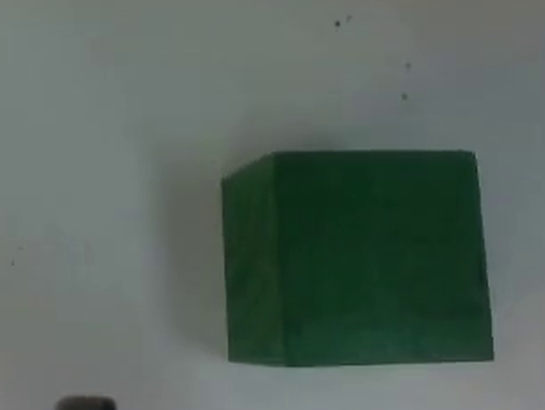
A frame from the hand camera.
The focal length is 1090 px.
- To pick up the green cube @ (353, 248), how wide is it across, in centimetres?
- Maybe 6.5 centimetres.
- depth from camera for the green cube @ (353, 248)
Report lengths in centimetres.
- About 24.5 centimetres from the camera.
